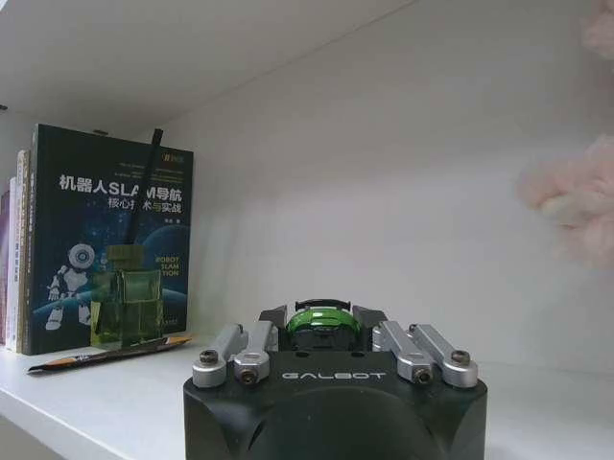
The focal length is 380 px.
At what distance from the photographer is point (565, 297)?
10.26 inches

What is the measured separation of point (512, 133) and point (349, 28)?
19.7 cm

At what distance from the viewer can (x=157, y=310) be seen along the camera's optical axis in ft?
1.372

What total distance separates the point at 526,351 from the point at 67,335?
18.16 inches

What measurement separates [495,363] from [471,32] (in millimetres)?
269

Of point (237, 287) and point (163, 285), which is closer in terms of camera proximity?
point (237, 287)

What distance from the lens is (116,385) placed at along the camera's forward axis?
10.75 inches

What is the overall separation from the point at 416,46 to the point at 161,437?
358 mm

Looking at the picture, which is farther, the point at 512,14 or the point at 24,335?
the point at 24,335

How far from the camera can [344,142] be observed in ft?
1.260

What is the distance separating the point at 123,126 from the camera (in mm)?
611

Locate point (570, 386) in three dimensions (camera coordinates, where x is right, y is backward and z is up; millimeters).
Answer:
(164, -227, -94)

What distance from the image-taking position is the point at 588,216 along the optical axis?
154 mm

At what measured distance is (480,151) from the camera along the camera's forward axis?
11.88 inches

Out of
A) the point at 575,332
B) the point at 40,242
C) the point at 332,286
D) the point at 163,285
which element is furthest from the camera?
the point at 163,285

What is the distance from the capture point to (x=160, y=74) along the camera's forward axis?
45.5 centimetres

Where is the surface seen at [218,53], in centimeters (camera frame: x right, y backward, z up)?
(-9.4, -41.5, 20.0)

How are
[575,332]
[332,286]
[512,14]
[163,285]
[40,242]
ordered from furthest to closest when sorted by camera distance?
[163,285] → [40,242] → [332,286] → [512,14] → [575,332]

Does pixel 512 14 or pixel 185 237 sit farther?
pixel 185 237

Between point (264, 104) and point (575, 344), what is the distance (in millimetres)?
389

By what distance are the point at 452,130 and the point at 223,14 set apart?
23.8cm

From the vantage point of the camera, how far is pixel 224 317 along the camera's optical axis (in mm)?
486

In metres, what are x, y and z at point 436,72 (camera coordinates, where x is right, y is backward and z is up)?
(0.117, -0.328, 0.141)
